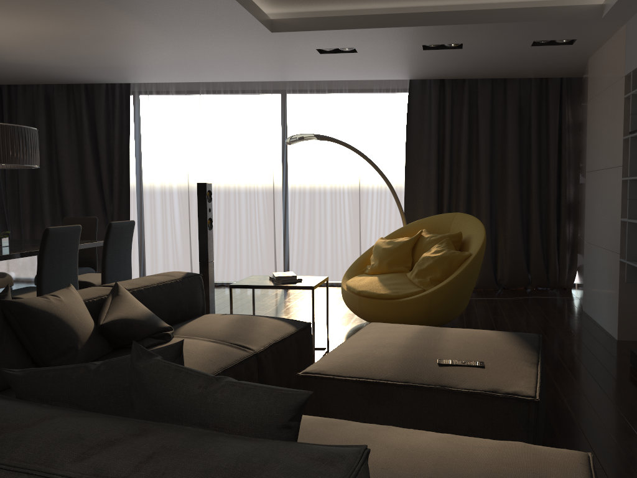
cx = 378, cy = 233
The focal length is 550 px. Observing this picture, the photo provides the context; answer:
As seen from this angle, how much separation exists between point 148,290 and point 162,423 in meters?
2.10

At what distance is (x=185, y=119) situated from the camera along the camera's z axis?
6935 mm

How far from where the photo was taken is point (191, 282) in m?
3.55

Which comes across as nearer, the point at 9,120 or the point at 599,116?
the point at 599,116

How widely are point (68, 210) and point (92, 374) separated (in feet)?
20.7

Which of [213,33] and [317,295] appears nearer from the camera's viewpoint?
[213,33]

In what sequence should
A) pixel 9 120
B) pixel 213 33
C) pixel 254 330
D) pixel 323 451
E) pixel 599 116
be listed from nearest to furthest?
pixel 323 451 → pixel 254 330 → pixel 213 33 → pixel 599 116 → pixel 9 120

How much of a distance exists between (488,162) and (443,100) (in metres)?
0.91

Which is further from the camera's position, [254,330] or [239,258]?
[239,258]

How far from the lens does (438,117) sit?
21.4 ft

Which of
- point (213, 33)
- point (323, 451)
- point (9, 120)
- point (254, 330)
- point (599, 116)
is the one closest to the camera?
point (323, 451)

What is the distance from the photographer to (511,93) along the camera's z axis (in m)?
6.37

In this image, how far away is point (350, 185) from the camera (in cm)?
692

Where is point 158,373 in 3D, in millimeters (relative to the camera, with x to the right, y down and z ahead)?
(-529, 334, 1312)

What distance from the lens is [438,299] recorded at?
425 cm

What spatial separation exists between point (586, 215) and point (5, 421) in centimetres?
515

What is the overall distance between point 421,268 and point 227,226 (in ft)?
11.1

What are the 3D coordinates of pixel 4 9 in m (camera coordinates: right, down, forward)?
(-2.66, -1.59, 3.89)

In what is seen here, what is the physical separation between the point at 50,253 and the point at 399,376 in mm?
2794

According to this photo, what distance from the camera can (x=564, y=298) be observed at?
619cm

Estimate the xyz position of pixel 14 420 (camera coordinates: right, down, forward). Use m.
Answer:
(-0.80, 0.41, 1.20)

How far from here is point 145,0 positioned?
12.2ft

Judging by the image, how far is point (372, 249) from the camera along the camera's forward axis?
17.5 ft
